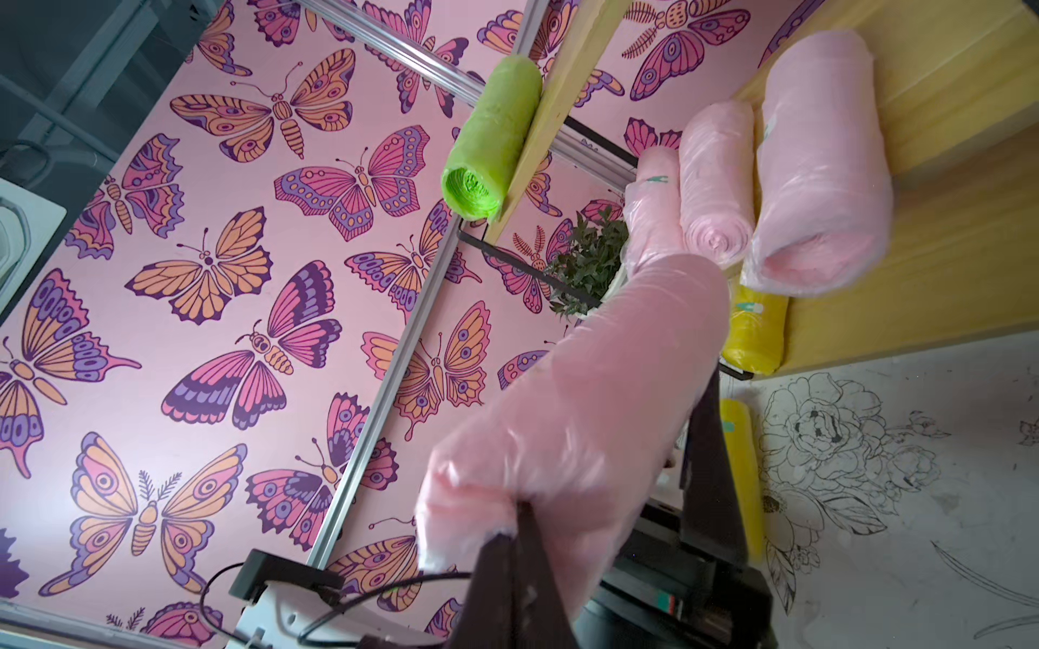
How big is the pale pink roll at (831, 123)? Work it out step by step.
Actual size ≈ 14.6 cm
Opposite edges: (810, 295), (843, 31)
Size in the image = sqrt((843 - 810)^2 + (295 - 31)^2) = 266 px
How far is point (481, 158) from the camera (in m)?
0.265
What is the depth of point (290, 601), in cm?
26.0
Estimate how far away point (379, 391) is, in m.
0.625
